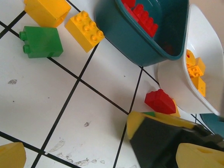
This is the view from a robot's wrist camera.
<question>how much left or right till im lined up with the green lego @ 41,41
Answer in a sentence.</question>
<answer>Centering the tool tip on the green lego @ 41,41 calls for a sideways translation of 3 inches left.</answer>
<question>How big a vertical shift, in the gripper's own frame, aims the gripper at the green lego @ 41,41? Answer in a sentence.</question>
<answer>On the wrist cam picture, the green lego @ 41,41 is away from where the fingers aim, vertically, by 2 inches up.</answer>
<question>how far till the fingertips are even with the green lego @ 41,41
Answer in a sentence.</question>
<answer>The green lego @ 41,41 lies ahead of the gripper tips, along the gripper axis, by 4 inches.</answer>
